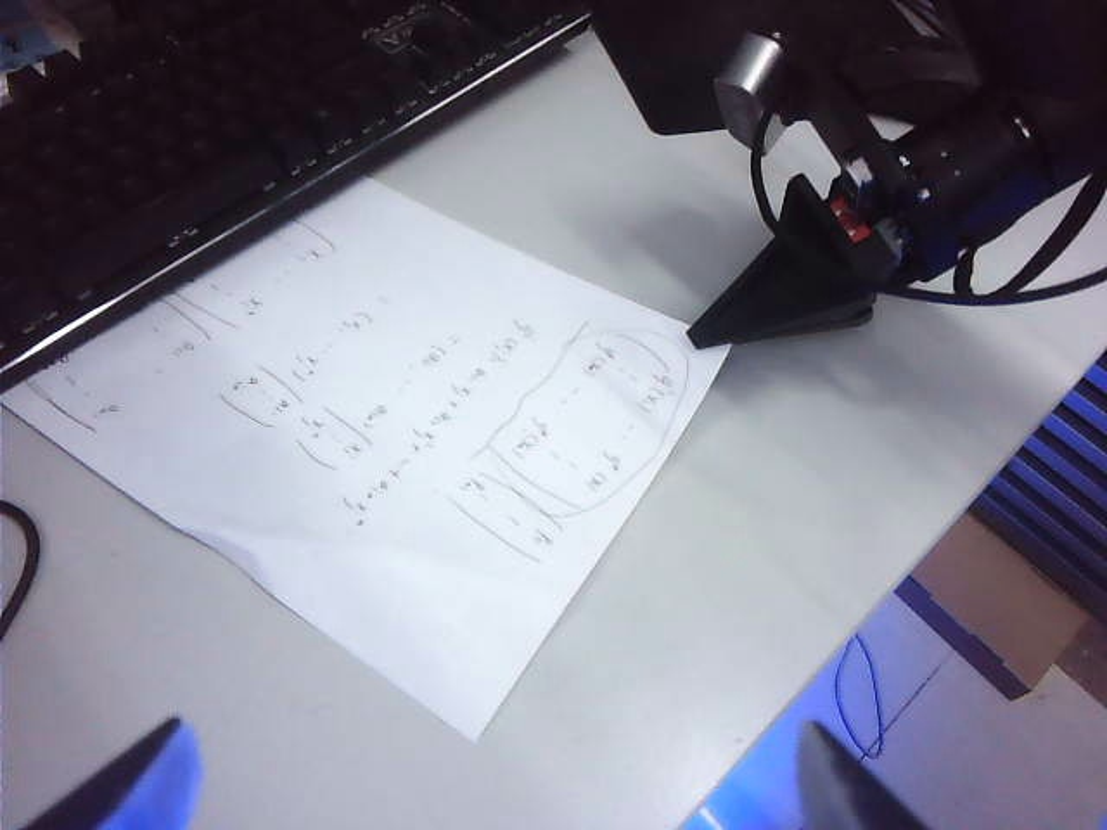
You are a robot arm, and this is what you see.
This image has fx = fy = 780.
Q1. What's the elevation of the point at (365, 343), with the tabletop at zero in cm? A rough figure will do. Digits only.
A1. 0

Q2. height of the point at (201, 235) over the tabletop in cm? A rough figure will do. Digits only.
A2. 2

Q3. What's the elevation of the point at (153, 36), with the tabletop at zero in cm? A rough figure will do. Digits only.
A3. 5

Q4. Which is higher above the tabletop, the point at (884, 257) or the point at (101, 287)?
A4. point at (884, 257)

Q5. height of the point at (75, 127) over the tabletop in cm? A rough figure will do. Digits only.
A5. 4

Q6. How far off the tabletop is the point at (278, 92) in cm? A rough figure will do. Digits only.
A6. 4

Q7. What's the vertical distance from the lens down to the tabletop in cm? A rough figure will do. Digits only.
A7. 30

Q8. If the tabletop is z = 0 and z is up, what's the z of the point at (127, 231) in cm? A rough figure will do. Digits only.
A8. 3

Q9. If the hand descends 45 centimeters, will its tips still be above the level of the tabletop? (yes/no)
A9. No.

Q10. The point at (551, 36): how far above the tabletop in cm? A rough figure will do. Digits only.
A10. 3

